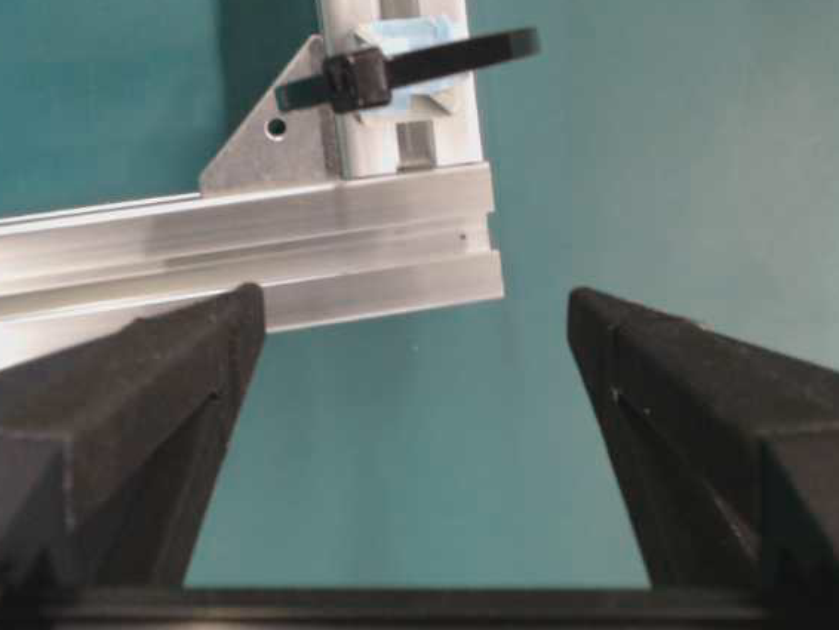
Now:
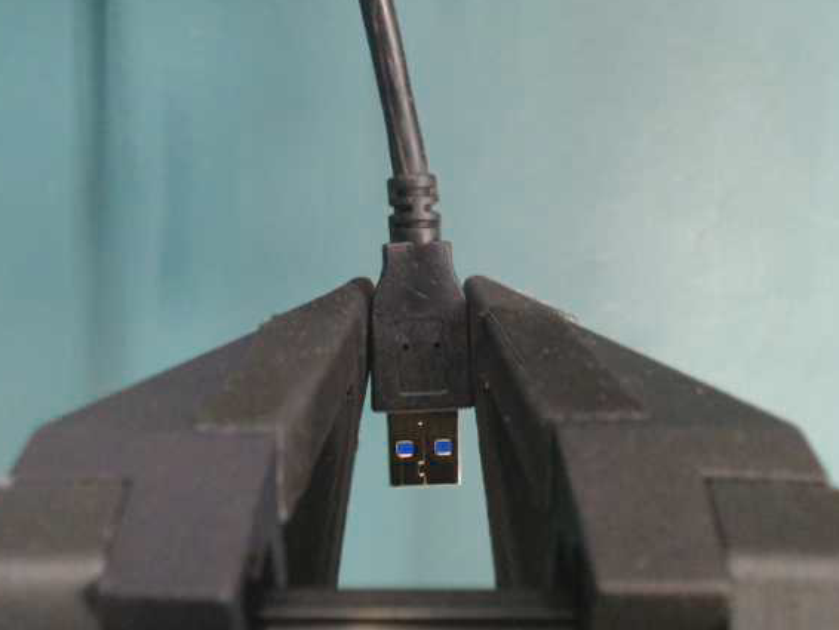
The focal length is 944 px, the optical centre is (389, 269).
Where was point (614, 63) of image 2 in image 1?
hidden
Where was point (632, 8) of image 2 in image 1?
hidden
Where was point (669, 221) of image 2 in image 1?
hidden
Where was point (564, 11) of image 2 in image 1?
hidden
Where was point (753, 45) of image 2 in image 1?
hidden
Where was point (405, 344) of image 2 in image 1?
out of view
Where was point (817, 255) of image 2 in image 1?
out of view
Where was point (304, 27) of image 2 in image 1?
[372, 435]
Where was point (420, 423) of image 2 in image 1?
out of view
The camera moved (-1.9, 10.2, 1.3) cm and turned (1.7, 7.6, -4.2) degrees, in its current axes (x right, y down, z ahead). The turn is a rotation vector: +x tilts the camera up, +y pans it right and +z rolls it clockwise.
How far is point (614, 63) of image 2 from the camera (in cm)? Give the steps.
In image 1: hidden, so can't triangulate
Depth ≈ 23.7 cm
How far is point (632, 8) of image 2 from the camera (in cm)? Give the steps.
In image 1: hidden, so can't triangulate
Depth ≈ 23.6 cm
